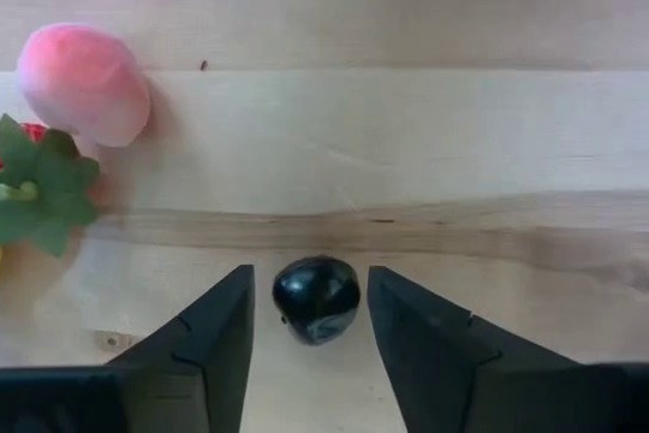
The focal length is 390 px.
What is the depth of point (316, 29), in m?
0.124
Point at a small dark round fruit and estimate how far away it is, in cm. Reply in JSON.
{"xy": [315, 298], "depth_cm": 10.8}
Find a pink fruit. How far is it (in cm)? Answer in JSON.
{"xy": [83, 83], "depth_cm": 11.0}
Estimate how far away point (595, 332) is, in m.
0.121
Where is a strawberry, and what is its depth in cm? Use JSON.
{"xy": [22, 181], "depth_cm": 12.1}
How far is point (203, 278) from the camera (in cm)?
14.0
